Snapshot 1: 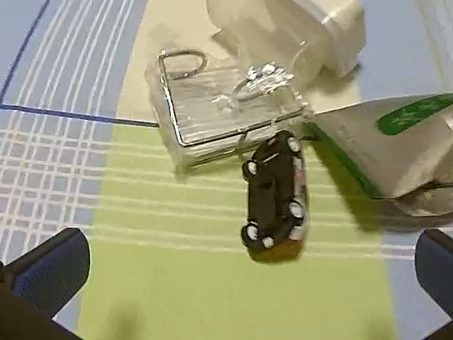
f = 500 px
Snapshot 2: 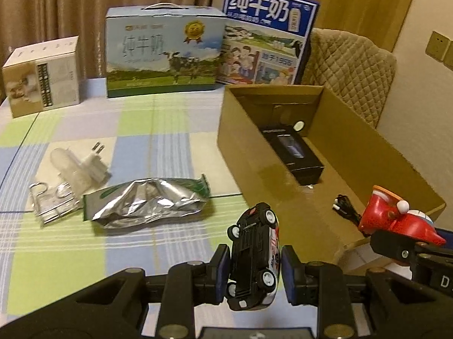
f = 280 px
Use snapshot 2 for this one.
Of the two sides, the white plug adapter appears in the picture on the left.
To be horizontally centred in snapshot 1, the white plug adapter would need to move left.
